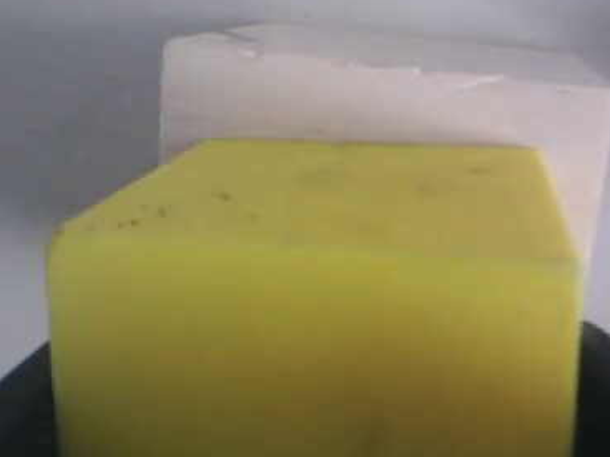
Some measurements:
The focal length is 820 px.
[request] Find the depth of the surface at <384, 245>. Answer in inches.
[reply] roughly 3.6 in
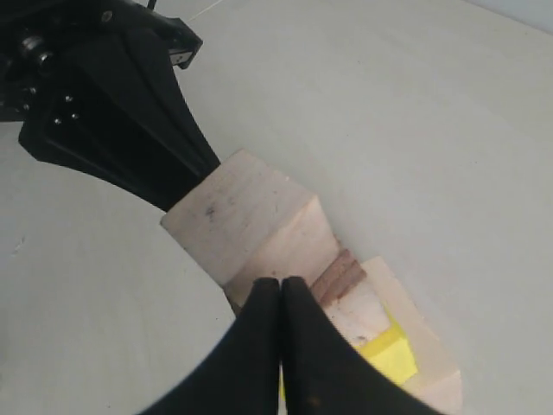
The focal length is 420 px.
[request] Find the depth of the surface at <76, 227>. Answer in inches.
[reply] roughly 20.7 in
